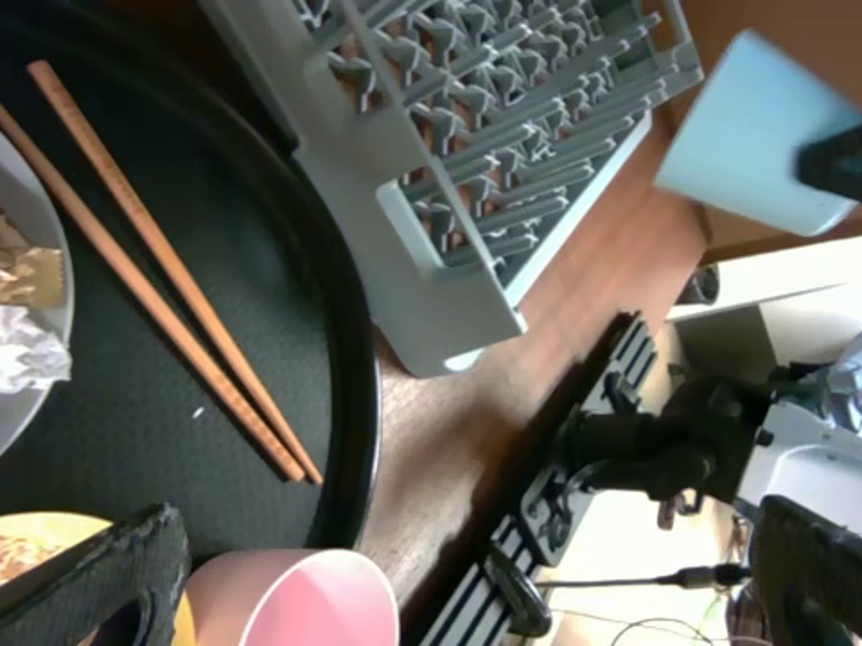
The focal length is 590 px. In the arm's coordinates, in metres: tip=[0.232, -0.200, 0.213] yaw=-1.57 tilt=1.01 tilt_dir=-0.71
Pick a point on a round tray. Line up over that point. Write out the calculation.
Round tray: at (131, 442)
Where the gripper would land: (87, 485)
Error right in the image ≈ 0.015 m
Error up in the image ≈ 0.019 m
Image right, in the arm's axes = (cos(yaw), sin(yaw)) = (cos(-1.57), sin(-1.57)) = (0.001, -1.000)
Image up, in the arm's axes = (-sin(yaw), cos(yaw)) = (1.000, 0.001)
Move = error right · image right + error up · image up = 0.015 · (0.001, -1.000) + 0.019 · (1.000, 0.001) = (0.019, -0.015) m
Goal = tip + move = (0.232, -0.200) + (0.019, -0.015) = (0.251, -0.215) m
Length of the move = √(0.019² + (-0.015)²) = 0.024 m
Lined up before the move (within 0.02 m)? 0.024 ≥ 0.02, so no
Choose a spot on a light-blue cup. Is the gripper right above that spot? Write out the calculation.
Light-blue cup: at (765, 110)
Where the gripper would land: (87, 485)
Error right in the image ≈ 0.177 m
Error up in the image ≈ 0.162 m
Image right, in the arm's axes = (cos(yaw), sin(yaw)) = (cos(-1.57), sin(-1.57)) = (0.001, -1.000)
Image up, in the arm's axes = (-sin(yaw), cos(yaw)) = (1.000, 0.001)
Move = error right · image right + error up · image up = 0.177 · (0.001, -1.000) + 0.162 · (1.000, 0.001) = (0.162, -0.177) m
Goal = tip + move = (0.232, -0.200) + (0.162, -0.177) = (0.394, -0.377) m
Length of the move = √(0.162² + (-0.177)²) = 0.240 m
Lined up (within 0.02 m)? 0.240 ≥ 0.02, so no
